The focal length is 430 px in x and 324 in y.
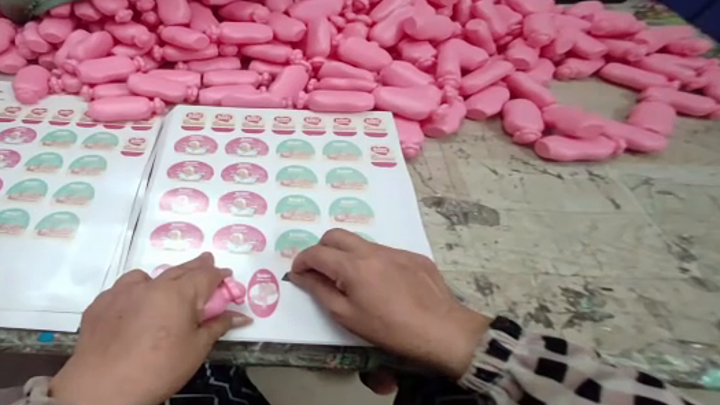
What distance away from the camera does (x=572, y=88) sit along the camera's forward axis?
676 mm

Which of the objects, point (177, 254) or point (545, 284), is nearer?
point (177, 254)

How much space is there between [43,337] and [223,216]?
0.191 metres

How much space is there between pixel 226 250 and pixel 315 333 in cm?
10.7

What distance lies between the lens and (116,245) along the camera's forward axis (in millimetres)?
346

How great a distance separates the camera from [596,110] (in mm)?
641

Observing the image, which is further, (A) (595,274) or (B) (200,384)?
(A) (595,274)

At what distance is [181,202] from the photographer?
36.8 cm

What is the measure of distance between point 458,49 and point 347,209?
0.354 meters

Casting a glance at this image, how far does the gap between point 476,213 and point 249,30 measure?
1.288 feet

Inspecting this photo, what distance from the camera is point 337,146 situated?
463 mm

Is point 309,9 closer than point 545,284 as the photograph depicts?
No

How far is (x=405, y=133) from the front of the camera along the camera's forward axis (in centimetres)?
50.5

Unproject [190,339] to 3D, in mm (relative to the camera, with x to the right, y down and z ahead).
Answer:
(-98, 108, 242)

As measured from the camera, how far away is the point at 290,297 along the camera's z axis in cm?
33.7

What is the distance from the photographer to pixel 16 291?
298mm

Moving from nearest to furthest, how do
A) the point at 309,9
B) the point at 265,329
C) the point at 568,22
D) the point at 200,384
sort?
the point at 265,329
the point at 200,384
the point at 309,9
the point at 568,22

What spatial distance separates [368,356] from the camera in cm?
35.4

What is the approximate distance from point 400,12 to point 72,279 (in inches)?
23.20

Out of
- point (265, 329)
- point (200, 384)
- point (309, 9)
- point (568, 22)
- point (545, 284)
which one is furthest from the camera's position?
point (568, 22)

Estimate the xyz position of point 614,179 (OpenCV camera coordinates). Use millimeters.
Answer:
(258, -35, 556)

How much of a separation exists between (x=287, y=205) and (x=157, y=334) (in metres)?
0.199

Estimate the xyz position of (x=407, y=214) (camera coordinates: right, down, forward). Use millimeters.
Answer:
(39, 14, 423)
